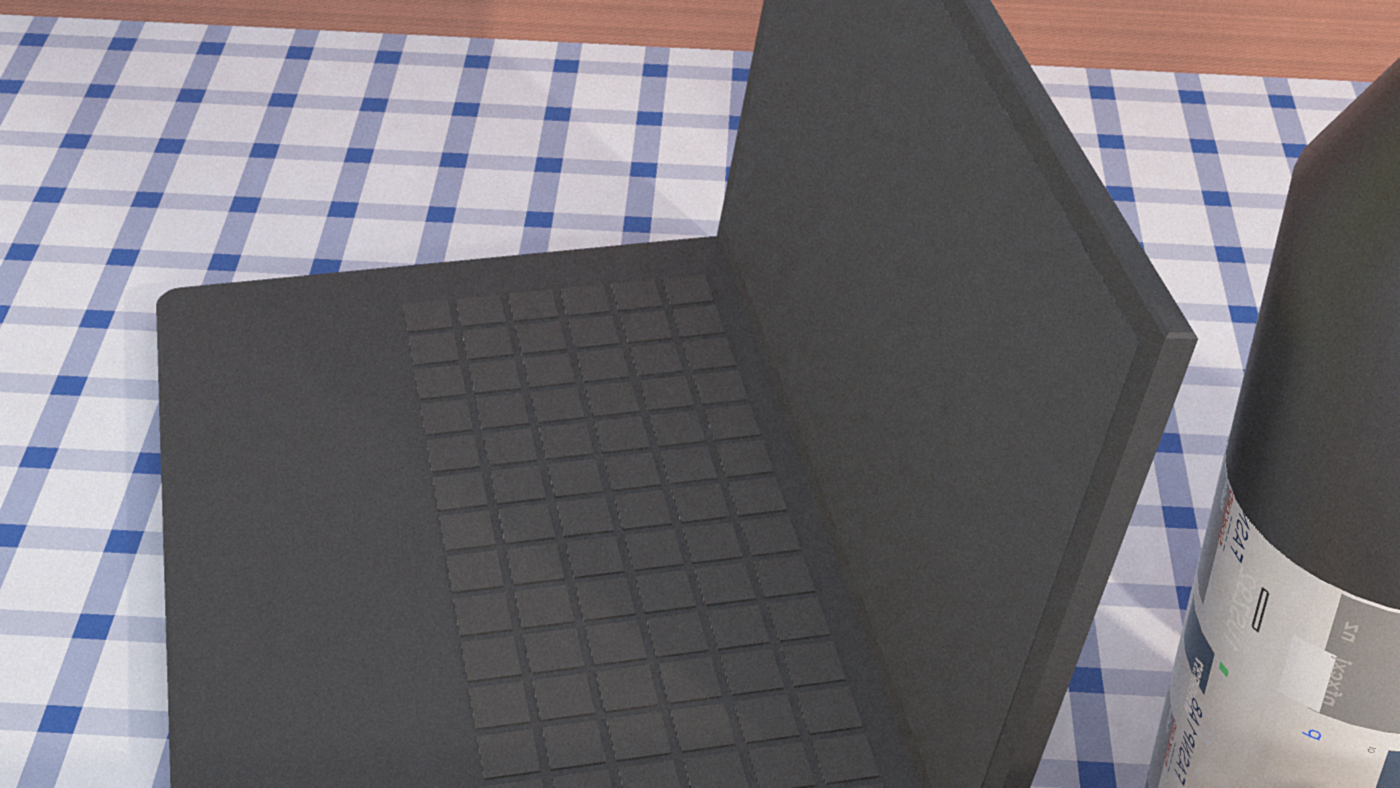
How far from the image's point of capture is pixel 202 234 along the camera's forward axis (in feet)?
2.771

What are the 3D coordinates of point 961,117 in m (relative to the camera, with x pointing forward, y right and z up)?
(0.594, 0.071, 0.075)

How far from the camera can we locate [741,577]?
690mm

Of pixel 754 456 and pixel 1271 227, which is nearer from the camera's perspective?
pixel 754 456

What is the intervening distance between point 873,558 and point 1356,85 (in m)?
0.416

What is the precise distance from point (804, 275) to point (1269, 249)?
0.749 ft

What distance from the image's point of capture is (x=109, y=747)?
2.118ft

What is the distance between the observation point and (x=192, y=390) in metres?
0.754

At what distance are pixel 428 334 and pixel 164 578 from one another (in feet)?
0.464

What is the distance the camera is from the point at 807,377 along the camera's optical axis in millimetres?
726

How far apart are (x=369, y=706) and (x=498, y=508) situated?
9.2 cm

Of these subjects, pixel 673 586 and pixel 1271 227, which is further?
pixel 1271 227

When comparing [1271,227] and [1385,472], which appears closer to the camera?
[1385,472]

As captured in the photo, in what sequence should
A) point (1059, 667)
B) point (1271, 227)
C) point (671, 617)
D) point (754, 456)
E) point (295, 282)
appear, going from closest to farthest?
point (1059, 667)
point (671, 617)
point (754, 456)
point (295, 282)
point (1271, 227)

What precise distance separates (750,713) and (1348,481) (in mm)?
226

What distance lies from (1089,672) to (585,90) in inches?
14.65

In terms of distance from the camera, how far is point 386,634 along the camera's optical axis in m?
0.668

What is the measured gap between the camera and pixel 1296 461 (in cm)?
48.3

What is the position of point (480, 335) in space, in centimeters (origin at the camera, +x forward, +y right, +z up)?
(78.1, -7.8, 2.1)

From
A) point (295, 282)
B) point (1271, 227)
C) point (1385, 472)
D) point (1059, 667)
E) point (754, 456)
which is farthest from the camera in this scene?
point (1271, 227)

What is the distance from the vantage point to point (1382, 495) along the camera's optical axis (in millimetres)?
469

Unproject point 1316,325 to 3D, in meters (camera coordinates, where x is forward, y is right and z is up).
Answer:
(0.464, 0.130, 0.014)

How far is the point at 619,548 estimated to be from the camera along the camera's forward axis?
70.0 centimetres
